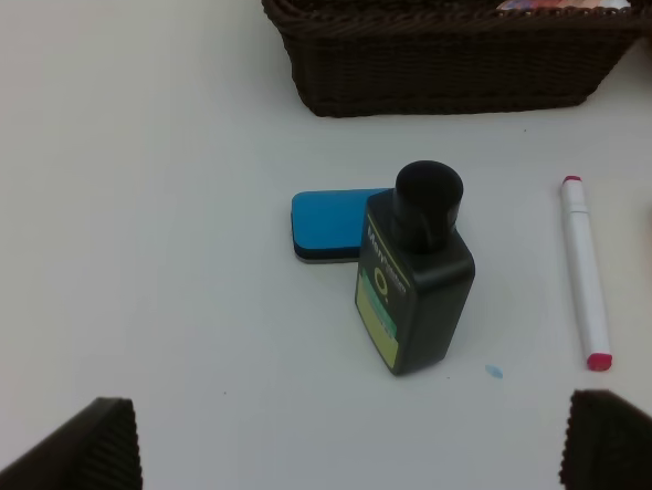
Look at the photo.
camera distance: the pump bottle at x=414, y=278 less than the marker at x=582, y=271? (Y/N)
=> Y
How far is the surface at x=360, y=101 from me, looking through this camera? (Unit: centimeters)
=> 51.0 centimeters
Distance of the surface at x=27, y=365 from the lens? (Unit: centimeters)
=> 39.3 centimeters
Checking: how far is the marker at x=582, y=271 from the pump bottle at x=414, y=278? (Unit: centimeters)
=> 16.7 centimeters
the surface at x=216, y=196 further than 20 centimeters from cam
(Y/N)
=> Y
